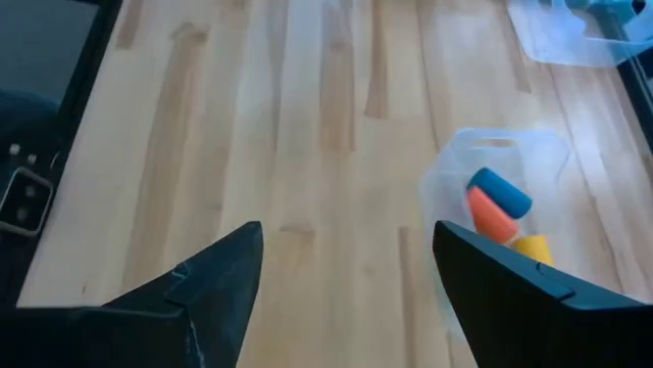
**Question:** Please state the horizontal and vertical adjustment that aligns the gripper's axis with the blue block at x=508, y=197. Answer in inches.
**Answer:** Right: 7.2in, then down: 3.3in

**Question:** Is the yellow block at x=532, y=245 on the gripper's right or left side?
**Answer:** Right

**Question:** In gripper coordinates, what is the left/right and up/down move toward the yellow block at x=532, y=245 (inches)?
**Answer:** Right: 7.9in, then down: 4.9in

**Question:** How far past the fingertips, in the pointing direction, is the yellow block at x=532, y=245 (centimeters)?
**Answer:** 20.0cm

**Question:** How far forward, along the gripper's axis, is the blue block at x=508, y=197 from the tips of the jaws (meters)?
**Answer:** 0.228m

